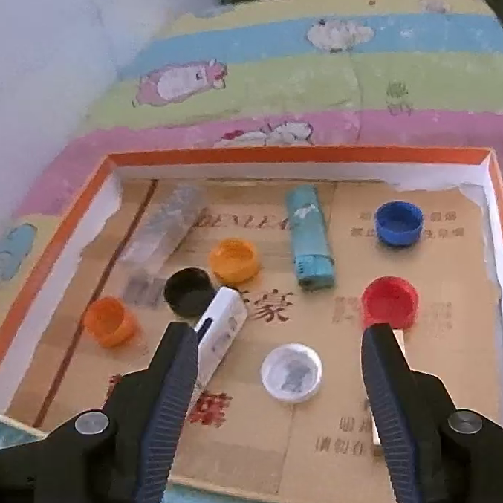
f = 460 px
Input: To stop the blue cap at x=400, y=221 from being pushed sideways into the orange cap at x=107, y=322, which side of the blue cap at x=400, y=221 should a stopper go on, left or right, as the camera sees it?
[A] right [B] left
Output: B
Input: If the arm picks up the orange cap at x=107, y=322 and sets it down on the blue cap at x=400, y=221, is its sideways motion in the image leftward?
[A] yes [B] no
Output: B
